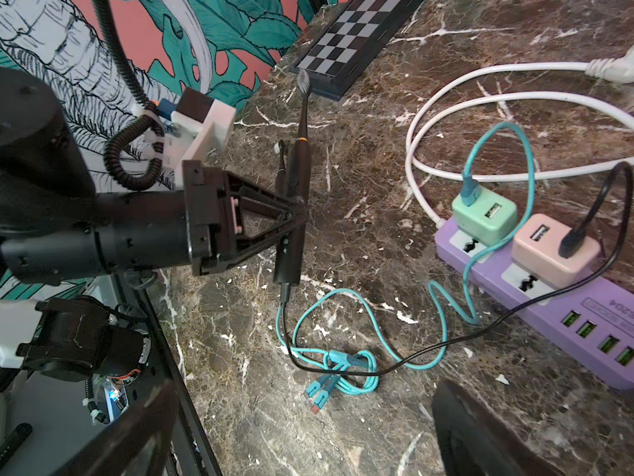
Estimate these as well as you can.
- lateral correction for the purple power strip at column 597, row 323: Right.
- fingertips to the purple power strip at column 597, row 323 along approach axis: 9 centimetres.
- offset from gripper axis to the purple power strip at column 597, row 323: 20 centimetres right, then 5 centimetres down.
